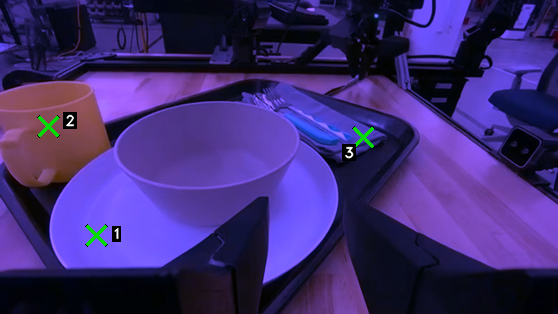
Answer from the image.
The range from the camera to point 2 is 26.4 centimetres.
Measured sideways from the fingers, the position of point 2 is 23.1 centimetres left.
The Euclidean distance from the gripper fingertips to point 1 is 21.5 centimetres.
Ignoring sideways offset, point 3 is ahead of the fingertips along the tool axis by 30.2 centimetres.
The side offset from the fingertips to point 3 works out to 10.8 centimetres right.
